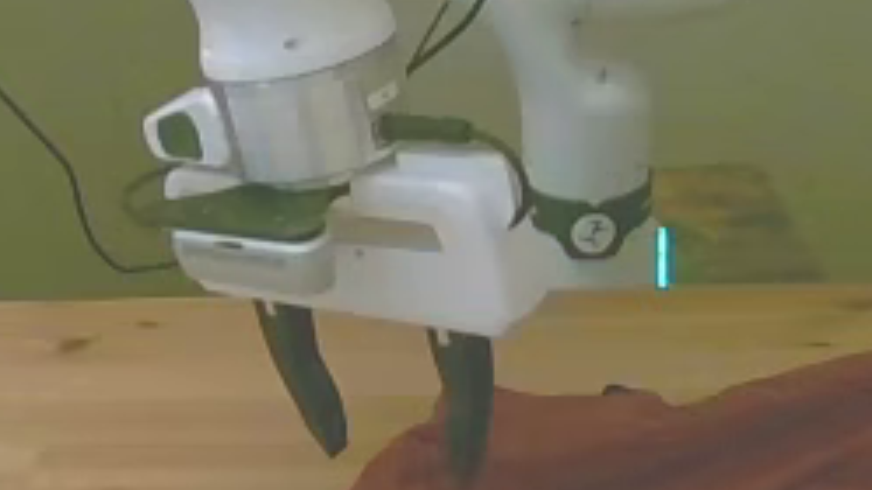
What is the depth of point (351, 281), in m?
0.644
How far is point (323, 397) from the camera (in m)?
0.733
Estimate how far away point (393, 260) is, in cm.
62.0
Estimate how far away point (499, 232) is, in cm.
58.7
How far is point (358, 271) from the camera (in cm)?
63.7
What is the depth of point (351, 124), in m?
0.587
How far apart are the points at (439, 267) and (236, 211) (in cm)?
12.0
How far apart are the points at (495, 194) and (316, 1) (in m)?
0.108
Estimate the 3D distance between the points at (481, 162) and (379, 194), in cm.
5.0
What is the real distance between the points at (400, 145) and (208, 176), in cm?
10.2
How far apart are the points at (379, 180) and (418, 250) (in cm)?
3.5
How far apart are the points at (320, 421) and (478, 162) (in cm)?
20.5
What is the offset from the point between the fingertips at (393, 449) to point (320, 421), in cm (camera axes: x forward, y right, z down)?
1.1, -3.9, -1.4
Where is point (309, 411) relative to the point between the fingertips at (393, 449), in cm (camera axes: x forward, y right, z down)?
0.6, -4.4, -2.0
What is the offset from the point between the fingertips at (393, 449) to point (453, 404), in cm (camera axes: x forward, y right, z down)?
-6.5, 2.8, -2.4
